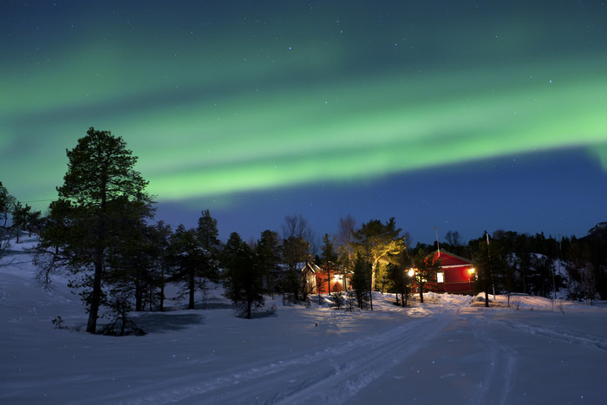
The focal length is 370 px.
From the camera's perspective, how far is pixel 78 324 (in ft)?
71.6

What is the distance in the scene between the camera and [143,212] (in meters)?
21.2

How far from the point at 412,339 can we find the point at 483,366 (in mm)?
6550

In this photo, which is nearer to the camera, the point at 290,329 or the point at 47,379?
the point at 47,379

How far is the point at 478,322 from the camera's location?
79.9ft

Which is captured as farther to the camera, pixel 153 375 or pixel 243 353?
pixel 243 353

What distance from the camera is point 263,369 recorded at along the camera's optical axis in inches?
385

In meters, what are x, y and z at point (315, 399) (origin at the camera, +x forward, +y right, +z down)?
(7.01, 0.22, 3.75)

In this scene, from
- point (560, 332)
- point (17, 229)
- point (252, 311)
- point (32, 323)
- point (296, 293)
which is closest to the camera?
point (560, 332)

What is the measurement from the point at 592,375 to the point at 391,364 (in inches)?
178

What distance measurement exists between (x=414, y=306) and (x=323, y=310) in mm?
13780

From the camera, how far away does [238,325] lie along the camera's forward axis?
25391mm

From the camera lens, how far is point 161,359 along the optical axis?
40.0 feet

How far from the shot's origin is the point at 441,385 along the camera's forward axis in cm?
783

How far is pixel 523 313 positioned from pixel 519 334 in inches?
670

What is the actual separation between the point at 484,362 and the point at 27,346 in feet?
51.0

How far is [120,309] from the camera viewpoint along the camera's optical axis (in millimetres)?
20672

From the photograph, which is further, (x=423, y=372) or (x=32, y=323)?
(x=32, y=323)

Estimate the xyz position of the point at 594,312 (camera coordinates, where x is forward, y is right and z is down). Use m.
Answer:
(31.16, 24.61, 9.32)

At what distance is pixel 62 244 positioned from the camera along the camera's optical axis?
19.2 m

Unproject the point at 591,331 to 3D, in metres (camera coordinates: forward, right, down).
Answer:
(16.50, 12.92, 5.79)

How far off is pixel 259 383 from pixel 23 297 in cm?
3048

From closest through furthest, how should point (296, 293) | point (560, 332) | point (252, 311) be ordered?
point (560, 332), point (252, 311), point (296, 293)
